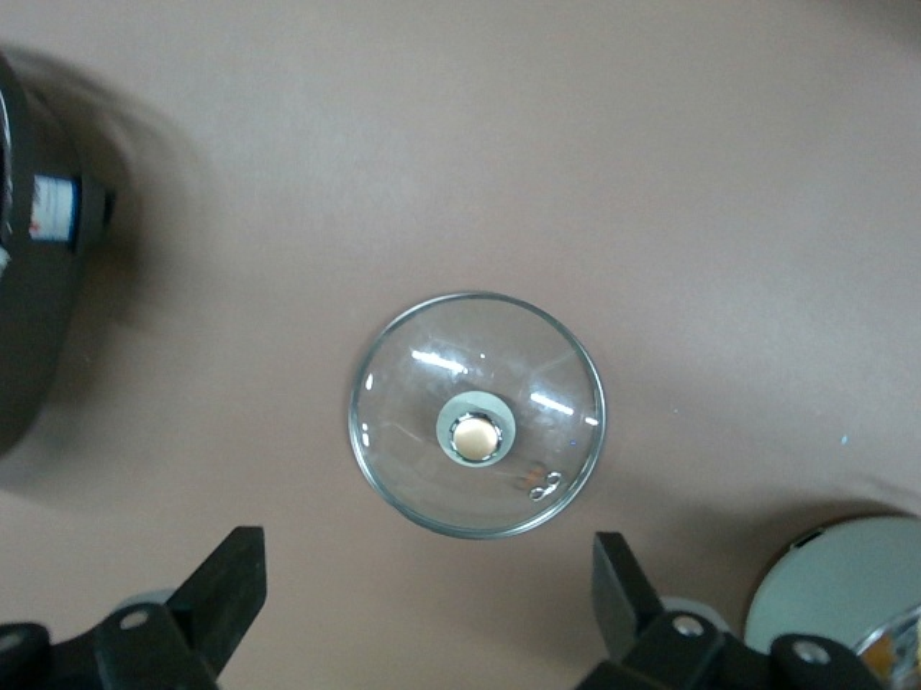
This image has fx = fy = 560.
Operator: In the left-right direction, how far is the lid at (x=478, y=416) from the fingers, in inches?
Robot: 0.8 inches to the right, more or less.
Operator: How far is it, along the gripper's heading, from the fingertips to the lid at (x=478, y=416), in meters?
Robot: 0.310 meters.
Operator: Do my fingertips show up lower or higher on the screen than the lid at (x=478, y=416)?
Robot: In the frame, the fingertips appear lower than the lid at (x=478, y=416).
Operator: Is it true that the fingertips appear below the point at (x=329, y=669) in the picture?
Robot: No.
